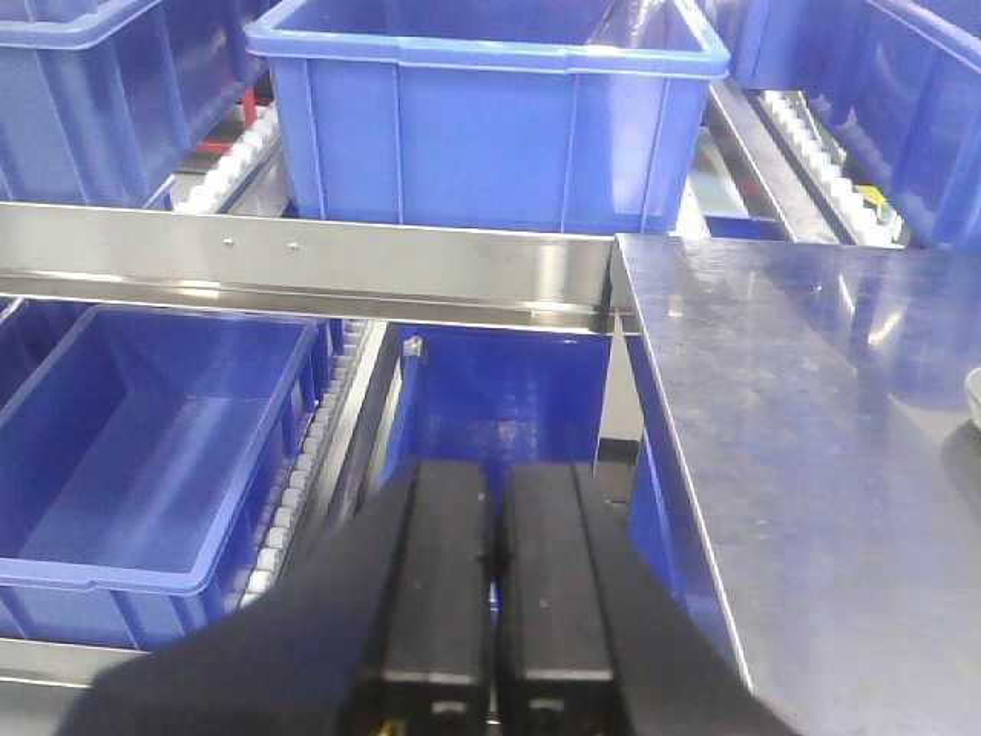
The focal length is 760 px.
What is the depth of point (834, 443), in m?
0.362
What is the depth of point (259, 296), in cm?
66.9
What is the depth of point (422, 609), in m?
0.084
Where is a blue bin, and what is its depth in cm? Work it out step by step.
Pixel: (465, 114)
Edges: (281, 116), (701, 116)
Apparent size = 701 - 281 = 420 px
Real size ~ 31.2 cm
Distance = focal length * real size / apparent size = 760 * 31.2 / 420 = 56.5 cm
